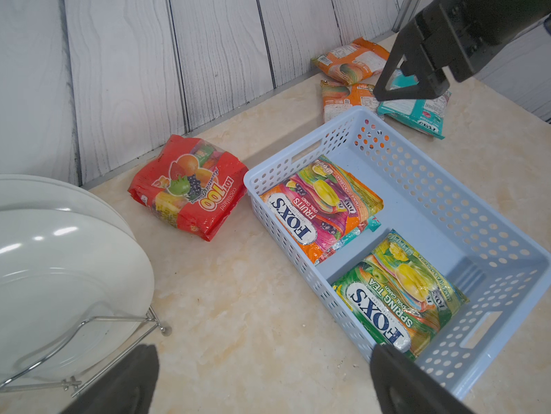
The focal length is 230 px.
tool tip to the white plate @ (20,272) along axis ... 3.2 inches
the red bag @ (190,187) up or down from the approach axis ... down
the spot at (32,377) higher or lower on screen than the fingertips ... lower
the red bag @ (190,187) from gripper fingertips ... 11.9 inches
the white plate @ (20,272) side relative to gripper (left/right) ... left
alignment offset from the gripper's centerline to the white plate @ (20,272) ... left: 7.2 inches and down: 1.1 inches
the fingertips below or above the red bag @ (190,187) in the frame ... below
